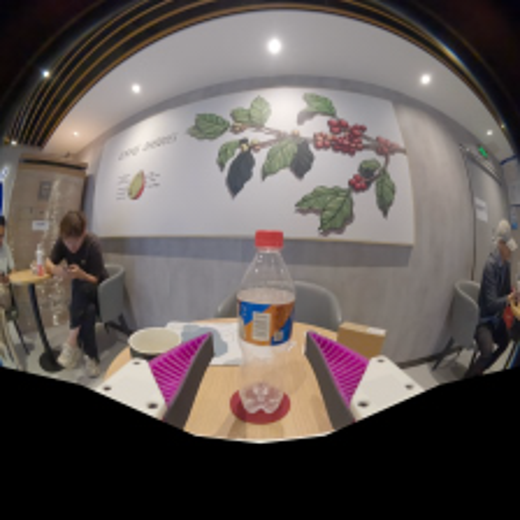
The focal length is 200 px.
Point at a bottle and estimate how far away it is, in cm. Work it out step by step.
Pixel: (265, 293)
Edge pixels: (240, 321), (291, 321)
Span in pixels = 291 − 240 = 51 px
Actual span ≈ 5.3 cm
Depth = focal length × actual span ÷ span in pixels = 200 × 5.3 ÷ 51 = 20.8 cm
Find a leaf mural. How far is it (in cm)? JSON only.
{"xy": [282, 154], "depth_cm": 122.1}
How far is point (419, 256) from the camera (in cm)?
116.3
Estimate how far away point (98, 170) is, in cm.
159.0
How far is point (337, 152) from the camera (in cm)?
115.0
